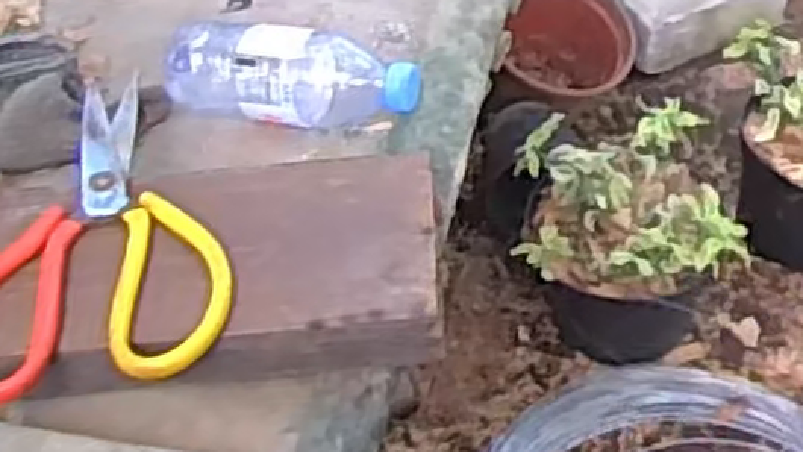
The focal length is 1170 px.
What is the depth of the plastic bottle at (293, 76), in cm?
65.3
